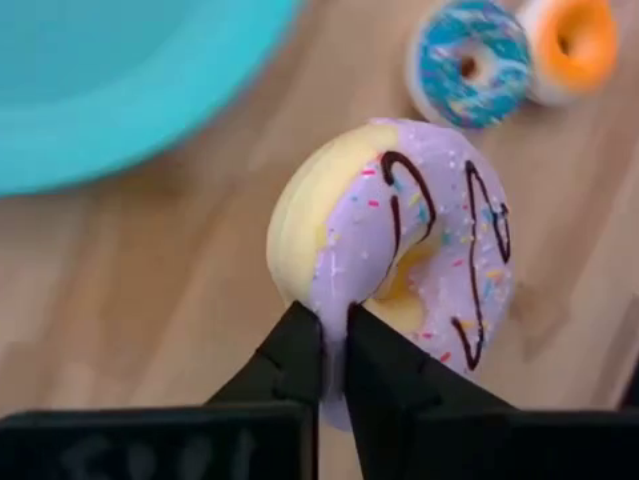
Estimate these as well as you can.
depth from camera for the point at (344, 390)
Looking through the camera, the point at (344, 390) is about 93 millimetres away.

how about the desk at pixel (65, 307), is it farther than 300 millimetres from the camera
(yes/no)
no

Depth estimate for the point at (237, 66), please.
The camera is separated from the point at (237, 66) by 129 millimetres.

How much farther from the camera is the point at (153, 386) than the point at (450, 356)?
Subtracting the depth of the point at (450, 356) from that of the point at (153, 386) gives 23 millimetres.

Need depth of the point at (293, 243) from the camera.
Measured from the camera, the point at (293, 243) is 103 millimetres away.

